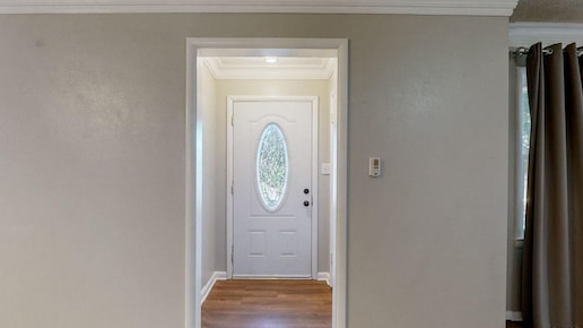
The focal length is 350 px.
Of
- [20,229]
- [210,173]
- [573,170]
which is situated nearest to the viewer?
[20,229]

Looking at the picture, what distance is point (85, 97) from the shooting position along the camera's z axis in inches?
86.4

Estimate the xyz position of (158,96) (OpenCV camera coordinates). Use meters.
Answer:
(-0.85, -0.43, 2.20)

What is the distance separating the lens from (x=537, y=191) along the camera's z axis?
8.38ft

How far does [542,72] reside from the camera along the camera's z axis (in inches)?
103

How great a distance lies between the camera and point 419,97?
2.27 metres

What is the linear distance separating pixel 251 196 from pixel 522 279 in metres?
2.56

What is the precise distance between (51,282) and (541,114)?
355cm

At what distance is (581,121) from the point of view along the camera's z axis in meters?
2.58

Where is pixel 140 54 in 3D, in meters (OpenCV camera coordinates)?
(-0.97, -0.70, 2.20)

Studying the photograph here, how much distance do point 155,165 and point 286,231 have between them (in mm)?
1983

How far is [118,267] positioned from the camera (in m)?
2.18

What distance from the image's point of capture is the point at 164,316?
218 centimetres

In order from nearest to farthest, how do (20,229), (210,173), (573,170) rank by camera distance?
(20,229) < (573,170) < (210,173)

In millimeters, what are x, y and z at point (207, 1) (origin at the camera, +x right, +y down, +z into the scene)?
(-533, -1021, 2189)

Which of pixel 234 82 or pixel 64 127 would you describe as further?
pixel 234 82

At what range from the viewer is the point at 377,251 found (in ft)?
7.35

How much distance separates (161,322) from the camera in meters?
2.18

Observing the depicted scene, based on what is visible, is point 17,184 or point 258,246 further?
point 258,246

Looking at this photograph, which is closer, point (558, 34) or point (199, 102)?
point (199, 102)

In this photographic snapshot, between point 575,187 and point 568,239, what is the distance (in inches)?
15.2

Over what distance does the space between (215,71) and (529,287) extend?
3.39 m

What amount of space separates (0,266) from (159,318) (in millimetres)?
1086
